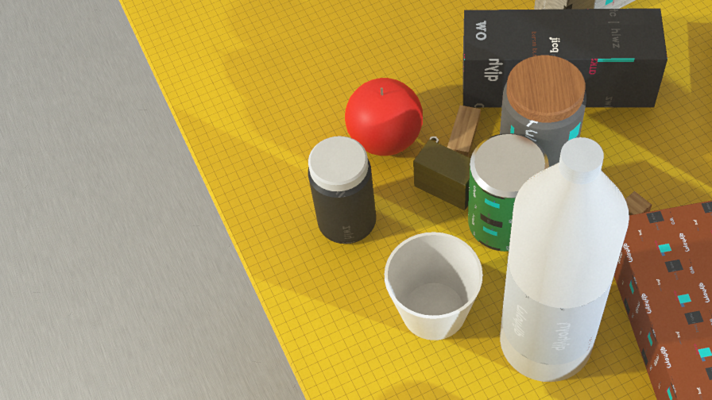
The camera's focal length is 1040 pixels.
the cup near (433, 283) range from camera (inches)	40.8
the cup near (433, 283) to the block near (464, 129) dist (inches)	7.3
the jar near (544, 103) z distance from camera (inches)	38.6
farther from camera (the block near (464, 129) vs the spot at (539, 277))	block near (464, 129)
lens-to-spot at (71, 67) distance (inches)	88.8
